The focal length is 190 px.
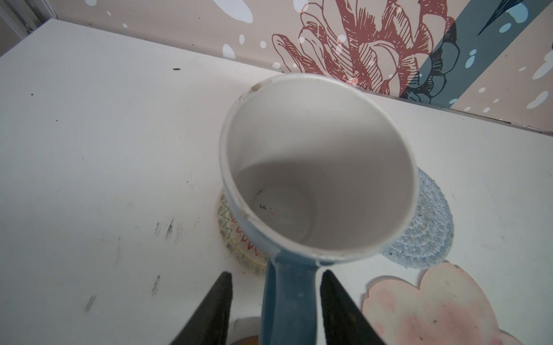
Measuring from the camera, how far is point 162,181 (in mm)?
175

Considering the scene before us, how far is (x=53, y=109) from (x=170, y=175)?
0.137 meters

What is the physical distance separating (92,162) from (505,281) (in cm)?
39.3

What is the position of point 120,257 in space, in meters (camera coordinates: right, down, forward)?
(-0.115, 0.062, 0.144)

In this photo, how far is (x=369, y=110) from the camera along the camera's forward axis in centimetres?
9.5

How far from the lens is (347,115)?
101 millimetres

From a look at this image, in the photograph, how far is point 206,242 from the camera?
15.7cm

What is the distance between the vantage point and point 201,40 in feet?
0.934

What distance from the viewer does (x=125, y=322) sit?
12.8cm

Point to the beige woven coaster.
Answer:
[239, 239]

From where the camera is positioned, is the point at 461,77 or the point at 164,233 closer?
the point at 164,233

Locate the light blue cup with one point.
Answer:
[317, 167]

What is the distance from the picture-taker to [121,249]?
0.147 metres

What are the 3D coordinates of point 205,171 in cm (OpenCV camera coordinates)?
(-6.7, 0.3, 18.5)

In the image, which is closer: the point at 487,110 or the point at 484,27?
the point at 484,27

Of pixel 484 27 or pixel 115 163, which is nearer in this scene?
pixel 115 163

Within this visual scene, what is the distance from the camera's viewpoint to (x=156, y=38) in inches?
11.20

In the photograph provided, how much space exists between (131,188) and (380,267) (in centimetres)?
22.6

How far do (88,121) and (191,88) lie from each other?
10.4 cm
